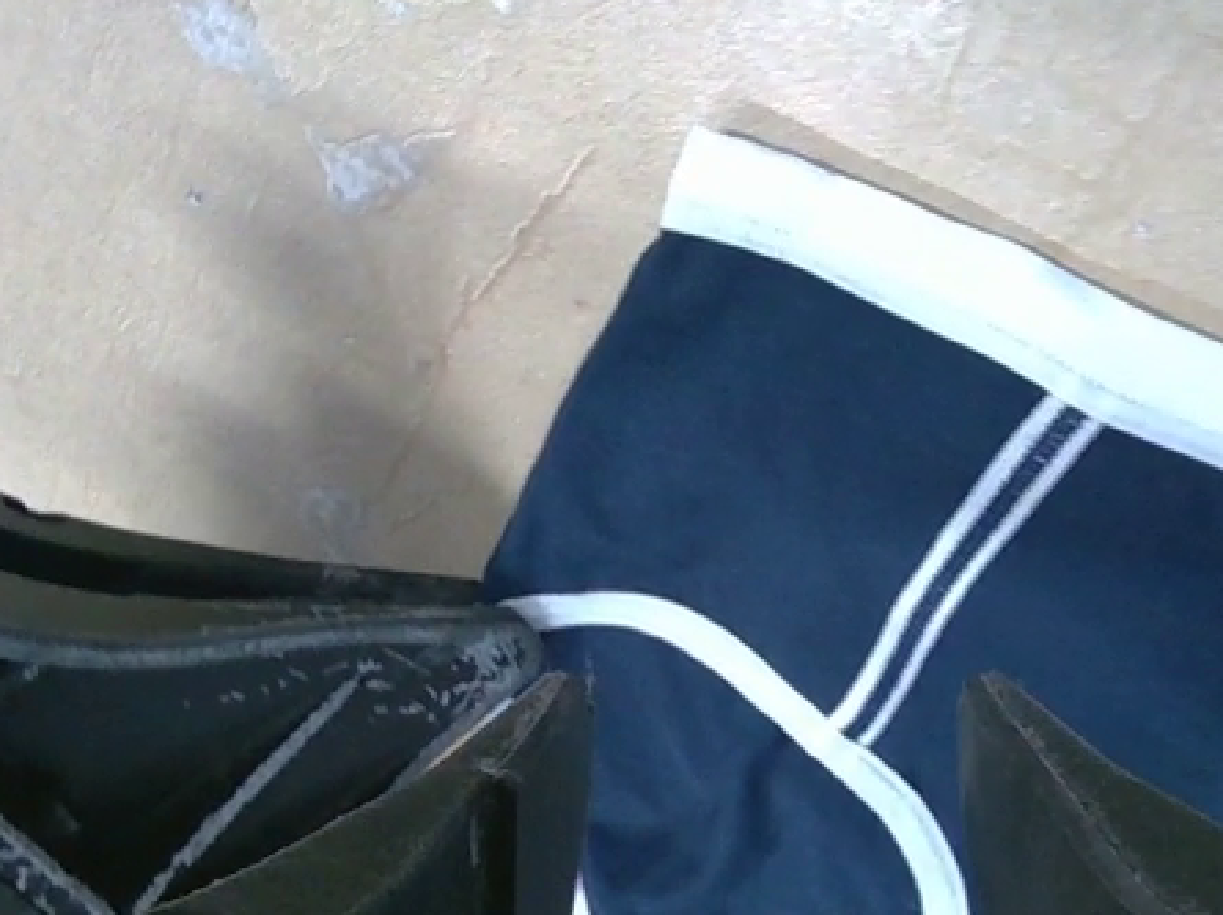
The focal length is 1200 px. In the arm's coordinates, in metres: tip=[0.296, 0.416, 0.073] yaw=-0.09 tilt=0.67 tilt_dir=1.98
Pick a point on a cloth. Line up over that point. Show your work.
Cloth: at (913, 473)
Spot straight below the gripper: (890, 574)
Offset right in the picture ≈ 0.003 m
Offset up in the picture ≈ 0.017 m
Picture right, in the arm's axes = (cos(yaw), sin(yaw)) = (cos(-0.09), sin(-0.09)) = (0.996, -0.090)
Picture up, in the arm's axes = (-sin(yaw), cos(yaw)) = (0.090, 0.996)
Move = offset right × picture right + offset up × picture up = 0.003 × (0.996, -0.090) + 0.017 × (0.090, 0.996) = (0.005, 0.017) m
New position = tip + move = (0.296, 0.416) + (0.005, 0.017) = (0.301, 0.433) m
Distance to move = √(0.005² + 0.017²) = 0.018 m
Lined up before moving (within 0.02 m)? 0.018 < 0.02, so yes
